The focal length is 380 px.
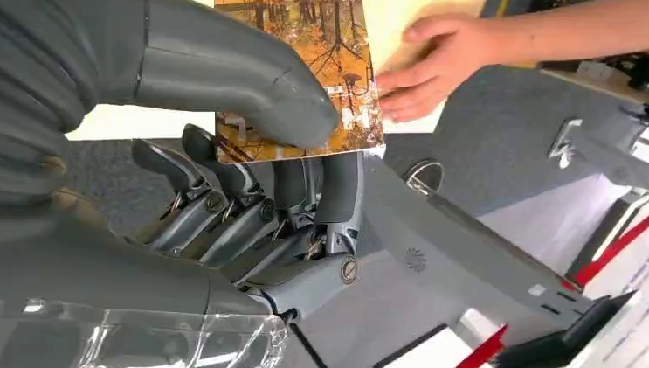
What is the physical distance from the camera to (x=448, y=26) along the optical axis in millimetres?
429

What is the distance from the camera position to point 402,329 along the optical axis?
309.8 centimetres

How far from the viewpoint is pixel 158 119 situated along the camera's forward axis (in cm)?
31.5

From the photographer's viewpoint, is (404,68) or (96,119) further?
(404,68)

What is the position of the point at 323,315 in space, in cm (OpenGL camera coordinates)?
(-0.4, -75.6, -216.9)

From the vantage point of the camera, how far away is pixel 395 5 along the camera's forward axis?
1.322 feet

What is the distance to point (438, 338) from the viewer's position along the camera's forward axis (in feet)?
11.805

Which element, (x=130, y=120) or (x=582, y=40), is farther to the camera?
(x=582, y=40)

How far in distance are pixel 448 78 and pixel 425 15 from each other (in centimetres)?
7.9

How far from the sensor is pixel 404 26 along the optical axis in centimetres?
42.7

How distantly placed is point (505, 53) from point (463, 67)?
0.053m

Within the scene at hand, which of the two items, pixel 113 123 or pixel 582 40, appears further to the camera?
pixel 582 40

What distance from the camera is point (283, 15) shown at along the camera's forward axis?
0.131 m

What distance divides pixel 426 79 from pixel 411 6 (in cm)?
8.2

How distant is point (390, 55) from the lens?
439 mm

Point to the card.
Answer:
(307,60)

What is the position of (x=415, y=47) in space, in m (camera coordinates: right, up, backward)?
(0.110, 0.165, -0.456)

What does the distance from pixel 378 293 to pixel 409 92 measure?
220.3 cm
